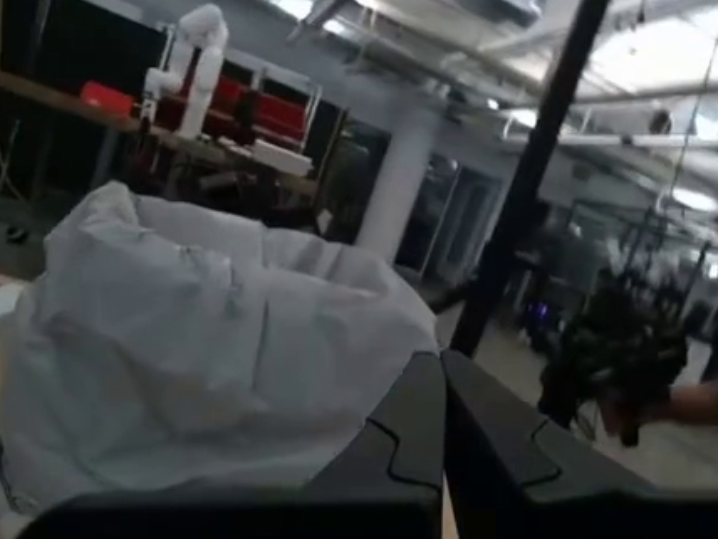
Input: Estimate how far from the lens the point at (x=665, y=289) is. Round it. Say it as you would aloud.
Output: Four hundred eighty-nine centimetres
Input: between the point at (x=683, y=205) and the point at (x=192, y=447) which is further from camera
Output: The point at (x=683, y=205)
Input: depth of the point at (x=353, y=168) relative to the point at (x=527, y=177), how much more
Round it. Say it as you would aloud.
Output: Four hundred seventy-four centimetres
Input: How far from the camera would you say the point at (x=31, y=133) is? Round it. Say it as you would aloud.
Output: Three hundred fifty-seven centimetres
Input: Give me the range from the camera to the point at (x=487, y=133). Round it. Say it as you would aloud.
Output: Five hundred forty-five centimetres
Input: How much distance lies between the point at (x=665, y=289) and the point at (x=31, y=133), point to point? Round it. Say it as you would aloud.
Output: Five hundred twenty-three centimetres
